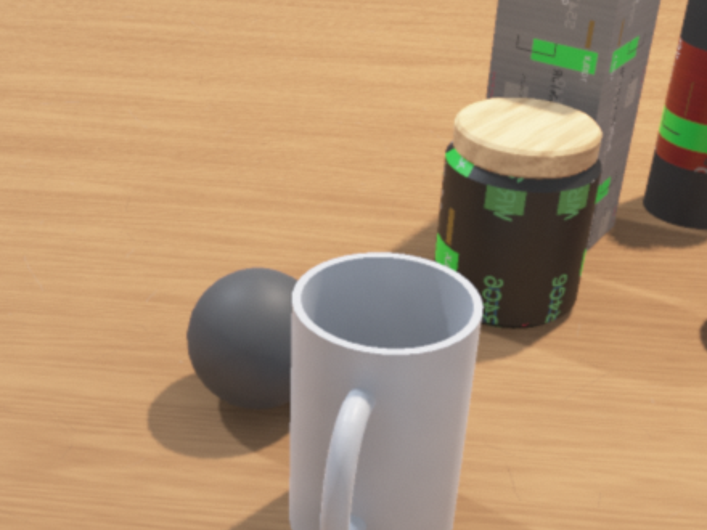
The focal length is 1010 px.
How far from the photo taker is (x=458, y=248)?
0.539 m

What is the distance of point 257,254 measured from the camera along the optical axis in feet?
2.008

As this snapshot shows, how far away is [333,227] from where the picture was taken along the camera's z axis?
64.7 cm

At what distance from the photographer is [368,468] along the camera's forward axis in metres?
0.366

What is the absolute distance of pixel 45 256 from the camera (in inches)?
23.58

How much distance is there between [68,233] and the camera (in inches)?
24.57

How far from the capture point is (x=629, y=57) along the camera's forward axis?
1.890ft

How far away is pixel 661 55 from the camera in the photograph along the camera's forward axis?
38.37 inches
